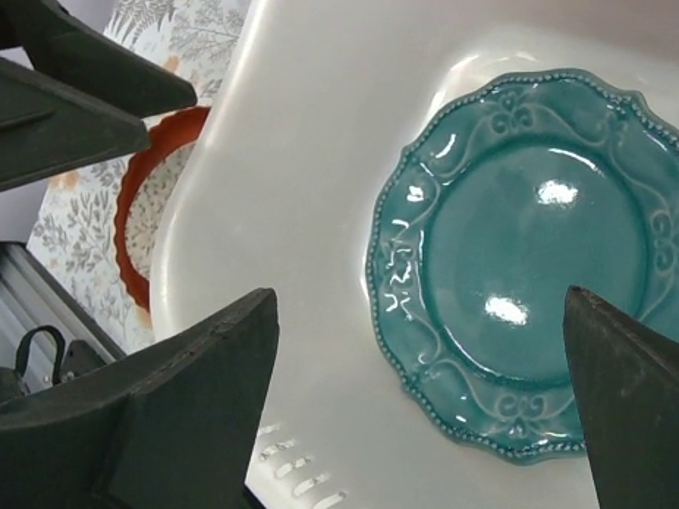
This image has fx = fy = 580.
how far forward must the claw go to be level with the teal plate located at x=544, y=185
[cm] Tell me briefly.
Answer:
13.9 centimetres more.
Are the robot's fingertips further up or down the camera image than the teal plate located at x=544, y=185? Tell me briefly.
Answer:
In the camera image, the robot's fingertips appear further down.
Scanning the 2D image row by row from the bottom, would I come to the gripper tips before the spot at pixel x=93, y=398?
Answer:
No.
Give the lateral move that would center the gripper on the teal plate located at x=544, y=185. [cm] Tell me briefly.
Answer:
Something like 6.6 centimetres right.
